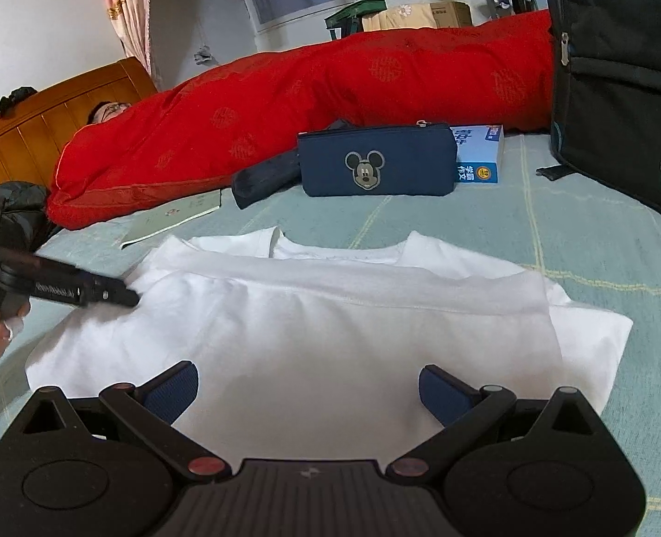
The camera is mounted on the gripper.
The camera is separated from the white shirt located at 321,329 by 21cm.
The distance separating the green booklet located at 174,216 and the spot at pixel 459,398 is roughly 56cm.
The distance from the dark pouch located at 265,178 to the navy pencil case located at 375,162 is 17cm.
The distance between the camera and the spot at pixel 586,340 comes out to 14cm.
The actual distance between the red quilt located at 321,93 and the pale green bed sheet located at 553,227 is close to 41cm.
Measured in 3D, the distance from the spot at pixel 42,283 to the blue-white box located at 478,154 is 45cm.
The camera is separated from the navy pencil case located at 375,162 by 37cm.
Of the two, the spot at pixel 42,283 and the spot at pixel 569,499, the farther is the spot at pixel 42,283.
